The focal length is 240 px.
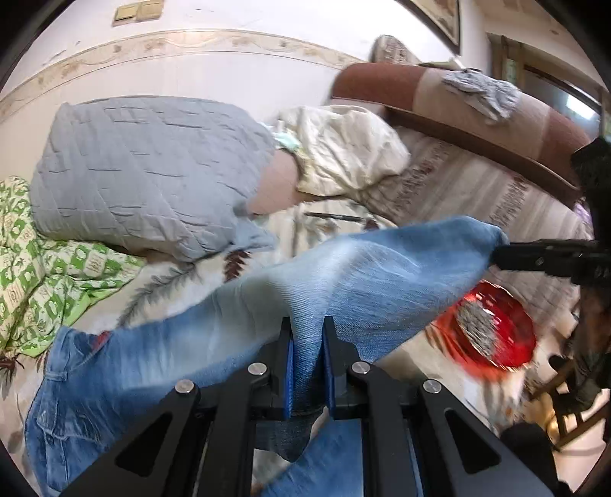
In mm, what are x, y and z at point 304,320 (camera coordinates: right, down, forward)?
(0, 25, 103)

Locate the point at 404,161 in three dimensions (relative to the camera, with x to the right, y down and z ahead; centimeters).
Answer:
(29.9, -29.9, 60.3)

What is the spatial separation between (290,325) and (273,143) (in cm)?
57.4

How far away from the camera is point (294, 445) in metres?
0.095

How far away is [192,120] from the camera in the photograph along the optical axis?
0.383 metres

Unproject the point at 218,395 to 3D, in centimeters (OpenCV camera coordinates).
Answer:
(-2.9, 4.5, 6.7)

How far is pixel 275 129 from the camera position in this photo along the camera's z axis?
1.976ft

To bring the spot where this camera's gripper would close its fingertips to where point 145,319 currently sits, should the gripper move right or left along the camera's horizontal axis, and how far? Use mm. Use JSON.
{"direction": "left", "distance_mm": 243}

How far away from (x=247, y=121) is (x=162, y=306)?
0.434m

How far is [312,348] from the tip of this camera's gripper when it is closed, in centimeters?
3.2

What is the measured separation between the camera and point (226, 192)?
0.406 metres

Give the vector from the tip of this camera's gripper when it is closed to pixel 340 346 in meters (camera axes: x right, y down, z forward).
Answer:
(0.015, -0.001, -0.040)

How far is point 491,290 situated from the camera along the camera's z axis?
1.176 ft

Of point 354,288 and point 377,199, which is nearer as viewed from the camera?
point 354,288

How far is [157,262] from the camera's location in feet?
1.316

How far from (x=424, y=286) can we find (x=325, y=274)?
65 mm

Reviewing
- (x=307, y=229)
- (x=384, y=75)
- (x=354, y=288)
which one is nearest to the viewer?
(x=354, y=288)

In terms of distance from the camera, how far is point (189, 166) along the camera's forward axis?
0.372 m

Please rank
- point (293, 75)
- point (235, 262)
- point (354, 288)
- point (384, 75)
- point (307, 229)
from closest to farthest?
point (354, 288), point (235, 262), point (307, 229), point (384, 75), point (293, 75)

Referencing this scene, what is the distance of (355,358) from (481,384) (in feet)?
1.094

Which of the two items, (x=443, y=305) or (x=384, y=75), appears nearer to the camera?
(x=443, y=305)

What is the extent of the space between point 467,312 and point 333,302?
38.4 cm

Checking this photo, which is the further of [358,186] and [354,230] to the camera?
[358,186]

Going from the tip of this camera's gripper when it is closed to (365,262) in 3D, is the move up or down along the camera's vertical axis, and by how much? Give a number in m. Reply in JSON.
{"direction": "up", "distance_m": 0.035}

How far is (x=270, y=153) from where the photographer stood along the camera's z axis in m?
0.557

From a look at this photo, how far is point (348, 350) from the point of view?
89 millimetres

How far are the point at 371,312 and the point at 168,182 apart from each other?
1.297 feet
